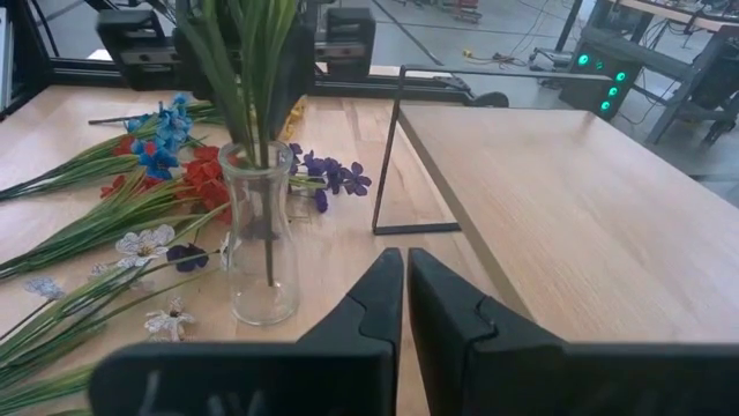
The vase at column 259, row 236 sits 263 mm from the camera.
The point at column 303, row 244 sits 378 mm from the camera.
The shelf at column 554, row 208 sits 217 mm from the camera.
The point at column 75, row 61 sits 616 mm from the camera.
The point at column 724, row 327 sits 158 mm from the camera.
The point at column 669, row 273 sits 182 mm from the camera.
